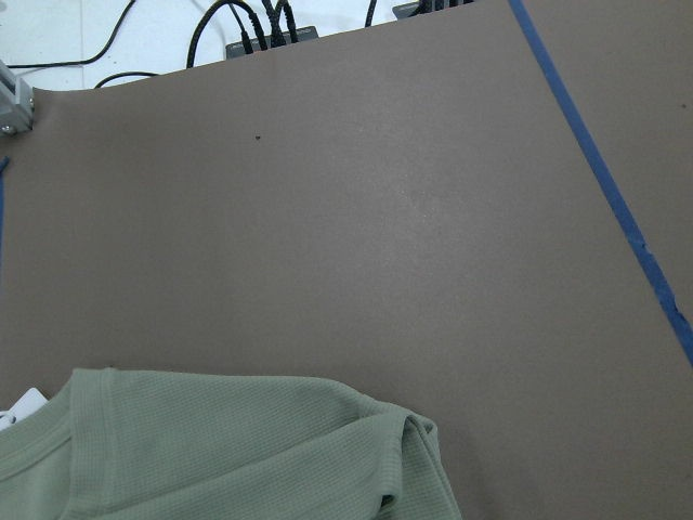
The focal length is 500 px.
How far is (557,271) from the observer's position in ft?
0.997

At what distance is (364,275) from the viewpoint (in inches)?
12.18

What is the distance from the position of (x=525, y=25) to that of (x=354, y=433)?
1.059ft

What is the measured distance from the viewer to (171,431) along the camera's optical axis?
27.8cm

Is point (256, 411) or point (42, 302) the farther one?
point (42, 302)

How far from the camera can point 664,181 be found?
1.061ft

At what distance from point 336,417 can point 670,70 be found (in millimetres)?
336

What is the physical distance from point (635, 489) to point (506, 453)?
0.215ft

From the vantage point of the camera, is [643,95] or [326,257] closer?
[326,257]

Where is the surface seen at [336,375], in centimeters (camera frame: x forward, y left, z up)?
(28.5, 0.7, -6.7)

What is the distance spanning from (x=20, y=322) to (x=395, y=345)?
9.15 inches

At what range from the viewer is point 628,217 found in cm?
31.5

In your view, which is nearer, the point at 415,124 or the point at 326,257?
the point at 326,257

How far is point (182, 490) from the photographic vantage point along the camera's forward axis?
0.266 meters

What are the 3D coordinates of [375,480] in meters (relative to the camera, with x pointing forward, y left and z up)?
(0.262, -0.014, -0.116)

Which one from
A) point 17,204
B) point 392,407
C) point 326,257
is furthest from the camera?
point 17,204

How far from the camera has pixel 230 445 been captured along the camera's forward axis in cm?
27.4

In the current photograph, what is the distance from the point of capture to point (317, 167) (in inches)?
13.52

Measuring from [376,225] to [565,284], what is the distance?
0.395ft

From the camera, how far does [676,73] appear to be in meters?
0.357

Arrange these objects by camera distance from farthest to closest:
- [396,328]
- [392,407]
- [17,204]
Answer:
[17,204] → [396,328] → [392,407]

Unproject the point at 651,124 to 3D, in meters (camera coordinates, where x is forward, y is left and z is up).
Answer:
(0.341, -0.207, 0.092)

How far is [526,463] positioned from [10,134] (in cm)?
40.8
